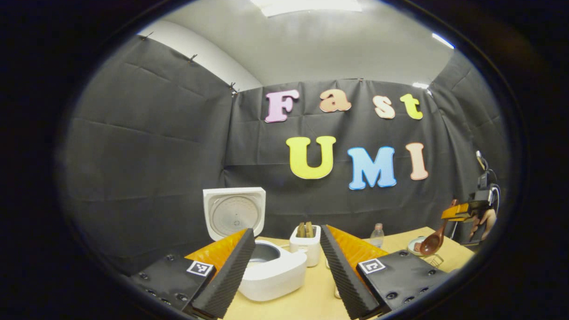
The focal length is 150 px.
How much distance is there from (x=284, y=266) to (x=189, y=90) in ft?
4.433

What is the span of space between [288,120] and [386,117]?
80.4 centimetres

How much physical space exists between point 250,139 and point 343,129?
750mm

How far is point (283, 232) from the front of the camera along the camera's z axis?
0.969 metres

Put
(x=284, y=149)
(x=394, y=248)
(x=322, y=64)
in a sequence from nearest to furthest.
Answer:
(x=394, y=248), (x=284, y=149), (x=322, y=64)

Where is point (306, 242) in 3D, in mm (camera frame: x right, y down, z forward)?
(100, 419, 572)

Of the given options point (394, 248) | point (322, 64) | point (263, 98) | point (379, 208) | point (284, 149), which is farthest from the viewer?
point (322, 64)

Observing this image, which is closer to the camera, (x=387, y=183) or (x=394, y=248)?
(x=394, y=248)

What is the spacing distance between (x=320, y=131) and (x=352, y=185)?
49.8cm

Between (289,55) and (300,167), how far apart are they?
2703 millimetres

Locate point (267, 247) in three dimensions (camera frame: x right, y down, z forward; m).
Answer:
(-0.072, 0.430, 0.538)

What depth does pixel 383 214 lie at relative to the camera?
795mm

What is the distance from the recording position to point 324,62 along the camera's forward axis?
7.461 feet

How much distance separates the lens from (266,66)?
2673mm

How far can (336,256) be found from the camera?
87 mm

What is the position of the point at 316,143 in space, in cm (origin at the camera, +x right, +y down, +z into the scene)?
(22.7, -13.4, 105.1)

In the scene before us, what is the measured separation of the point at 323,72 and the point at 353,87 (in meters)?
2.051

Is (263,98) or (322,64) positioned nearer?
(263,98)

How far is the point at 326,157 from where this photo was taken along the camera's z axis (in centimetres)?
99.9

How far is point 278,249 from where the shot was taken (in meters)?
0.509

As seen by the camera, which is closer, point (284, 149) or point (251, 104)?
point (284, 149)

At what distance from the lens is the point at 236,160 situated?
1.215 meters

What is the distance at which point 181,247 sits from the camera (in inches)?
25.85
